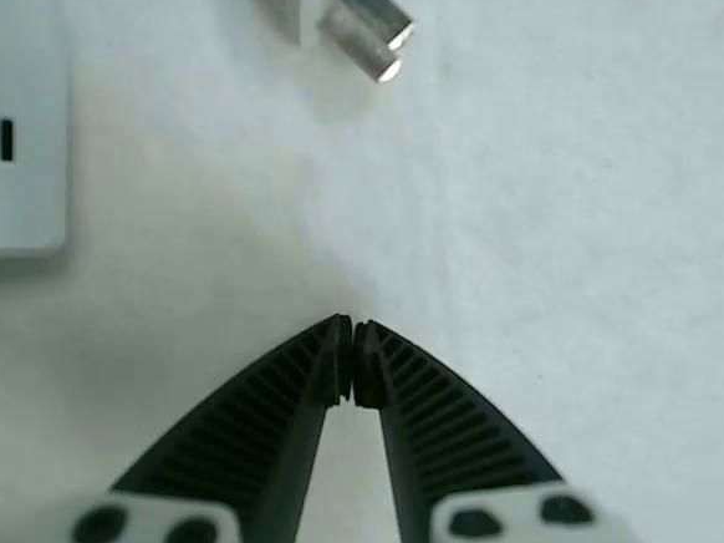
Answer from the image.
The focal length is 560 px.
Prompt: Tell me the distance between the camera and pixel <617, 45>. Report lengths in cm. Spell it out.
Response: Eleven centimetres.

Prompt: Need depth of pixel <687, 391> from the camera. Report lengths in cm. Spell it out.
Response: Thirteen centimetres.

Prompt: How much farther from the viewer is pixel <284, 36> than pixel <179, 472> (cm)? Spell it out.
Response: Two centimetres.

Prompt: Tell me whether pixel <51, 465> is closer to the camera than pixel <718, 13>. Yes or no?
Response: No.

Prompt: In this picture, how far from the camera is pixel <351, 344> (cm)? Spell it out.
Response: Twelve centimetres.

Prompt: How far is pixel <51, 465> away from pixel <351, 344> (cm)? Spell it out.
Response: Seven centimetres.

Prompt: how far apart pixel <617, 45> and pixel <687, 391>
Report lengths in cm. Spell it out.
Response: Eight centimetres.

